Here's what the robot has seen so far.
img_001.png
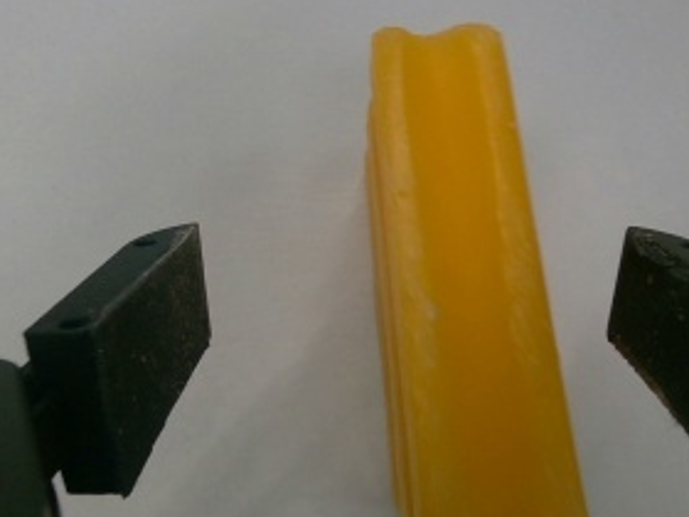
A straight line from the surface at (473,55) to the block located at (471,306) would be 5.4 centimeters long.
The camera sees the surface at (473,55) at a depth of 11.2 centimeters.
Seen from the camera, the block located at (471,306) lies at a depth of 9.7 centimeters.
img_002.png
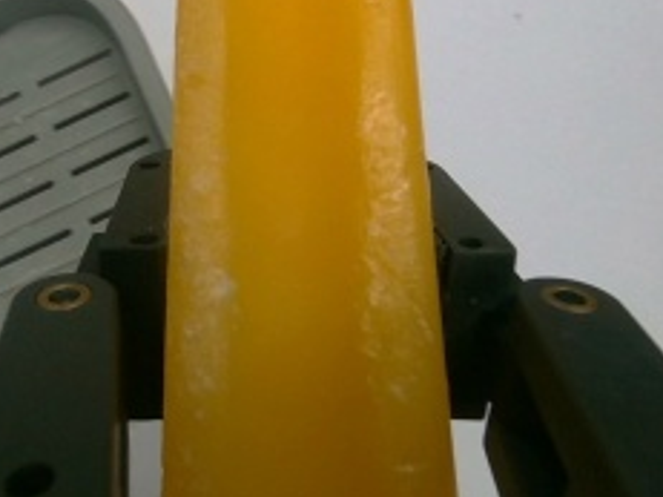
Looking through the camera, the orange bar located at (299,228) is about 7.5 centimeters away.
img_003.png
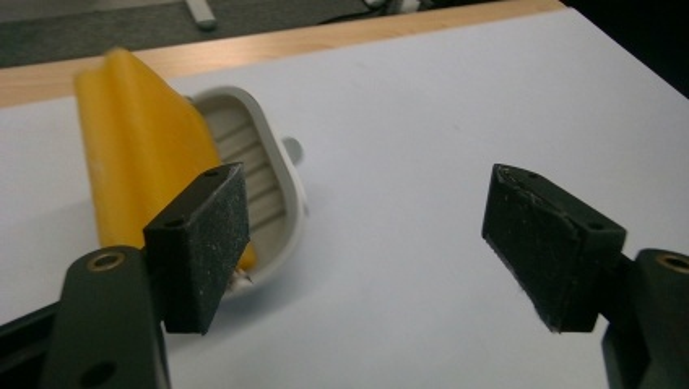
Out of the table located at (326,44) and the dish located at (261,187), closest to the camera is the dish.
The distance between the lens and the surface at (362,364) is 20.4 centimeters.
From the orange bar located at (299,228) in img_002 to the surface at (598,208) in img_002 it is 21.8 centimeters.
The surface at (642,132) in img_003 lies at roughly 38.7 centimeters from the camera.
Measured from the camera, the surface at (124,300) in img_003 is 6.1 centimeters away.
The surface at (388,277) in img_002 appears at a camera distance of 7.6 centimeters.
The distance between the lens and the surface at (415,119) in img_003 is 31.7 centimeters.
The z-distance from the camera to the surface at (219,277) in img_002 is 7.3 centimeters.
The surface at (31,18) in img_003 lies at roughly 113.0 centimeters from the camera.
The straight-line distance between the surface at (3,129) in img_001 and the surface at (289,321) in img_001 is 11.9 centimeters.
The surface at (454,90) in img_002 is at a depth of 26.2 centimeters.
